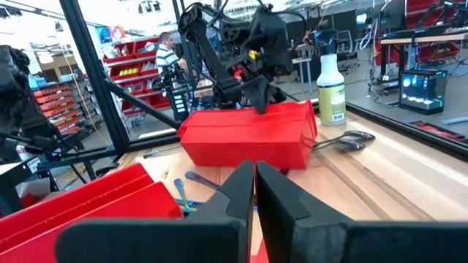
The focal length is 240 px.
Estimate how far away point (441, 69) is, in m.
2.81
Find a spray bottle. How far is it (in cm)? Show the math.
Position in the image: (330, 86)
Edges: (327, 30), (333, 124)
Size in pixels = sqrt((333 - 327)**2 + (124 - 30)**2) = 94 px
True size ~ 24.2 cm
Depth = focal length * true size / size in pixels = 240 * 24.2 / 94 = 61.8 cm
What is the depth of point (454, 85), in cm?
336.9
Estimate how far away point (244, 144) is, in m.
0.47
